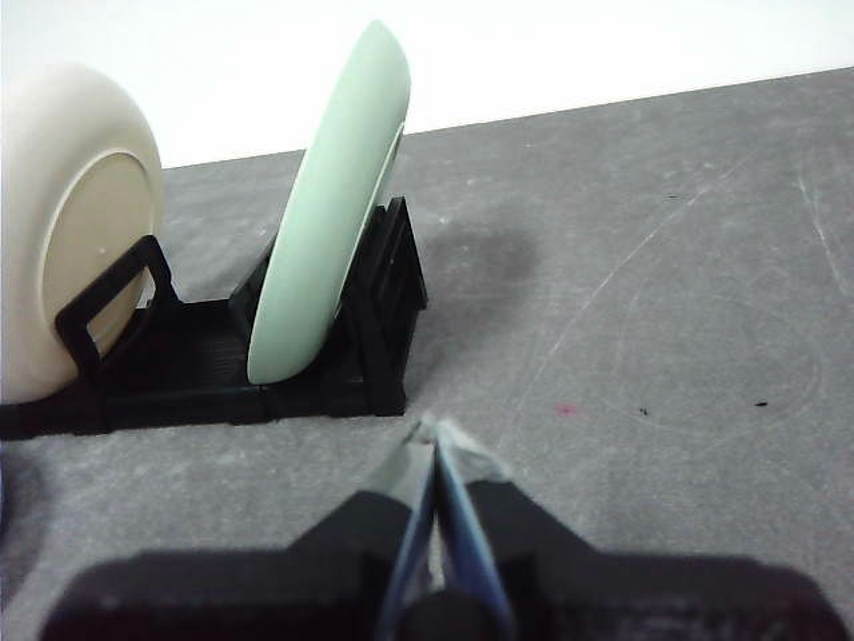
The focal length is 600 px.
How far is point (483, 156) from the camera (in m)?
0.639
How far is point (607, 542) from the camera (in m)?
0.239
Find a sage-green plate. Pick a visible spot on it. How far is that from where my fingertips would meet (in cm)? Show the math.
Where the fingertips would meet: at (437, 434), depth ≈ 13.4 cm
Sage-green plate: at (348, 160), depth ≈ 23.9 cm
Ahead = object depth - fingertip depth = 23.9 - 13.4 = 10.5 cm
Right of the fingertips ≈ -3.5 cm
Down from the fingertips ≈ -8.9 cm
Total distance = √(ahead² + right² + down²) = √(10.5² + (-3.5)² + (-8.9)²) = 14.2 cm
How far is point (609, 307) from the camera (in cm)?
37.0
